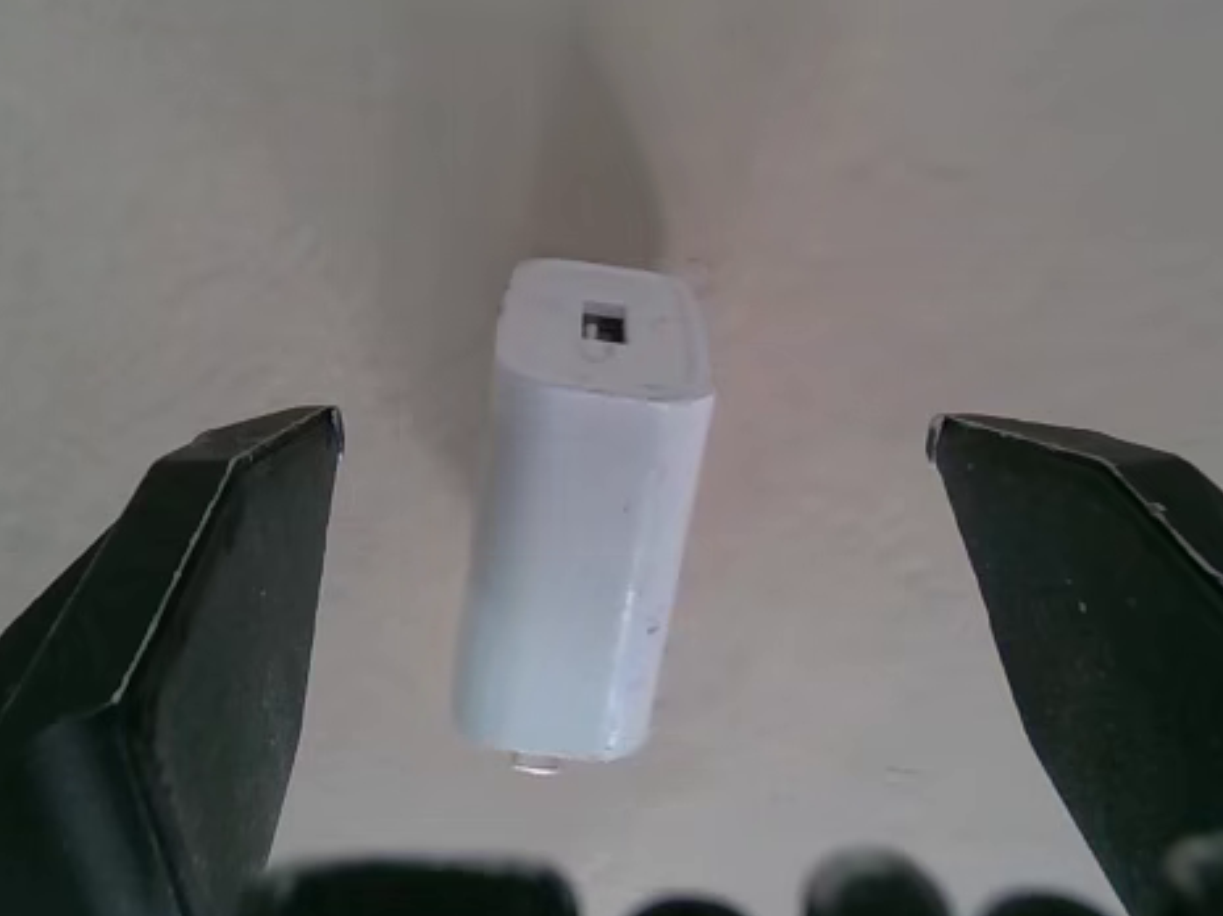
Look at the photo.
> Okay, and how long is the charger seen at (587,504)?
About 5.8 centimeters.
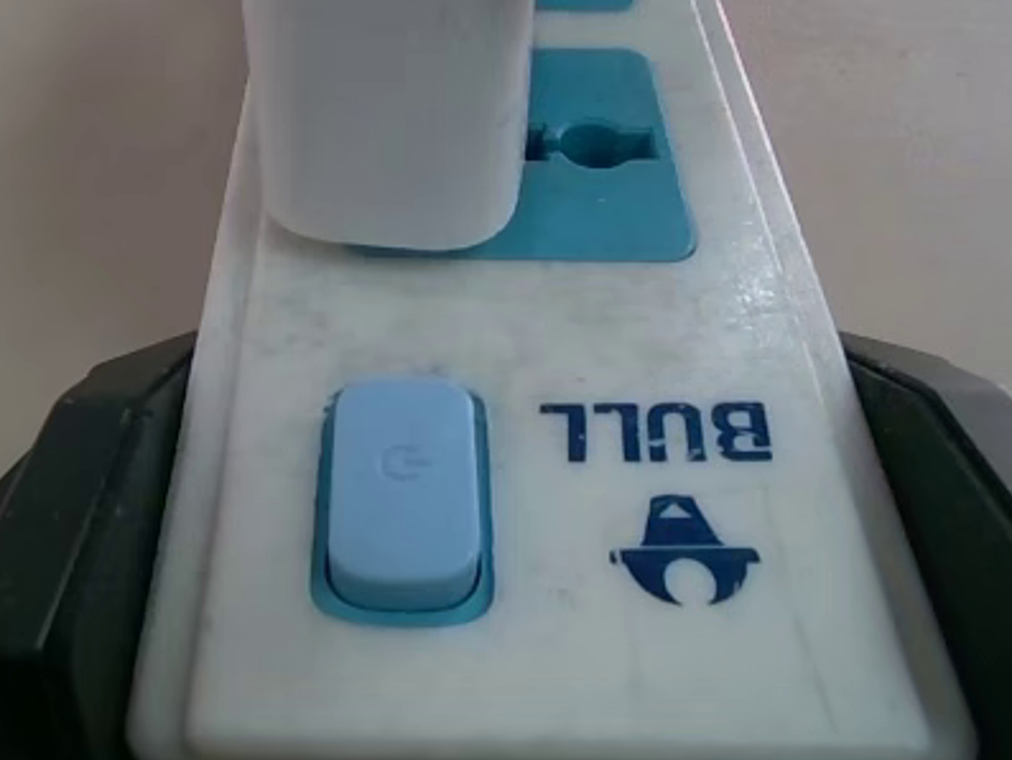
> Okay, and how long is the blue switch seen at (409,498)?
About 2.0 centimeters.
